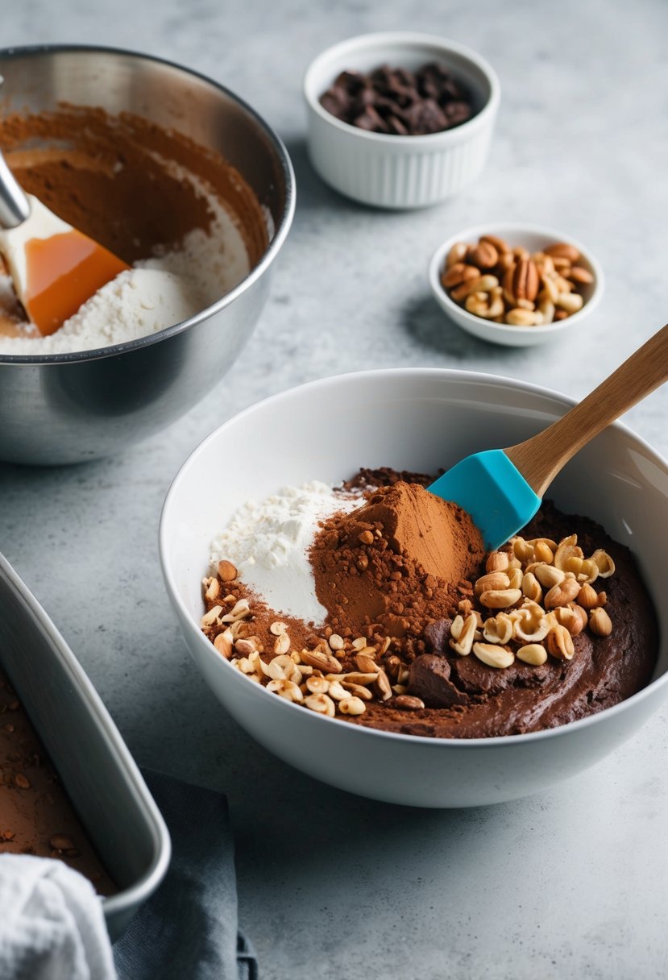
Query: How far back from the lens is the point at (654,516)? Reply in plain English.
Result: In camera coordinates, the point at (654,516) has a depth of 623 millimetres.
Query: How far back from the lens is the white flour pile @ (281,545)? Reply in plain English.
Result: In camera coordinates, the white flour pile @ (281,545) has a depth of 614 millimetres.
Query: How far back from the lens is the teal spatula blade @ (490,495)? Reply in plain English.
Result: In camera coordinates, the teal spatula blade @ (490,495) has a depth of 626 millimetres.
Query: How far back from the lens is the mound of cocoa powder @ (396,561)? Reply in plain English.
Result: In camera coordinates, the mound of cocoa powder @ (396,561) has a depth of 597 millimetres.
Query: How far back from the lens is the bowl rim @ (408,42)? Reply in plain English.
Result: In camera coordinates, the bowl rim @ (408,42) has a depth of 868 millimetres.
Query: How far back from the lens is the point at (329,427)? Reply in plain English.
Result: In camera coordinates, the point at (329,427) has a depth of 664 millimetres.
